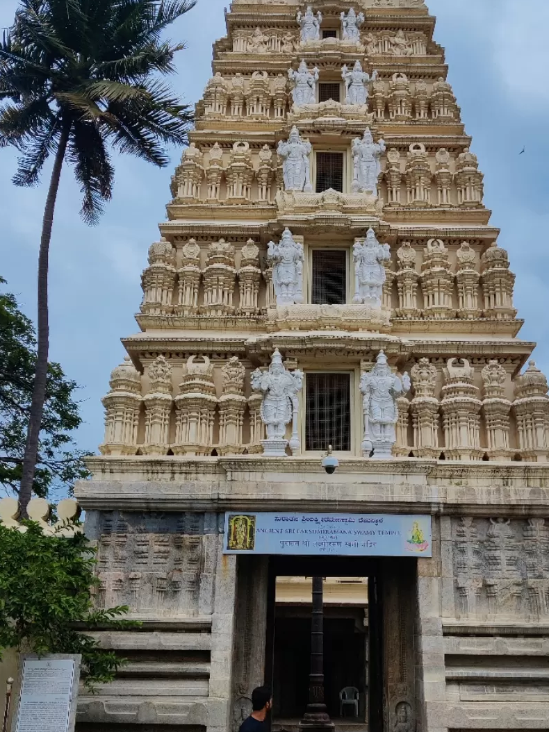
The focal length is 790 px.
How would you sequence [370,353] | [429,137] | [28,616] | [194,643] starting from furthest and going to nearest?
1. [429,137]
2. [370,353]
3. [194,643]
4. [28,616]

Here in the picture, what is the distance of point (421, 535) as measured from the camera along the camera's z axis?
1266 centimetres

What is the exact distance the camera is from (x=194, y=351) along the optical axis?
49.6 feet

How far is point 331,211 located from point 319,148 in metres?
2.45

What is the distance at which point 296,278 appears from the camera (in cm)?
1567

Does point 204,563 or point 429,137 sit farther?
point 429,137

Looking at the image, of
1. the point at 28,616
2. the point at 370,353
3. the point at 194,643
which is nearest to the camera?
the point at 28,616

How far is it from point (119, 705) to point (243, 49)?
1563 centimetres

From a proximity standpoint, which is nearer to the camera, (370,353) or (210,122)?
(370,353)

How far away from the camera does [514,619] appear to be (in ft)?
40.9

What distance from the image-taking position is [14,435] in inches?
961

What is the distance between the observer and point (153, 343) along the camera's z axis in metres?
15.1

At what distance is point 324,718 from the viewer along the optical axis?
17474 mm

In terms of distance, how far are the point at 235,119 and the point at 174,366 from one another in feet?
21.7

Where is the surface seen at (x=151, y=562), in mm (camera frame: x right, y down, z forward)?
(-1980, 3196, 12964)

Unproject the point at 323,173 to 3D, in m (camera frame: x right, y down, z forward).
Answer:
(1.13, -4.40, 18.08)

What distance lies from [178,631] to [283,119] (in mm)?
11689

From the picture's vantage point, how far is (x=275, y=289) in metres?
15.7

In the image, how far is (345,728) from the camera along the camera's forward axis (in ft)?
73.6

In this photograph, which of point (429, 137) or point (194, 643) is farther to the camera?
point (429, 137)

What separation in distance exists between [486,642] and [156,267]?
9.28 meters

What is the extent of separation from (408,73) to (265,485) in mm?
11684

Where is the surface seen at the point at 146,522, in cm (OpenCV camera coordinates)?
(-211, 259, 1322)
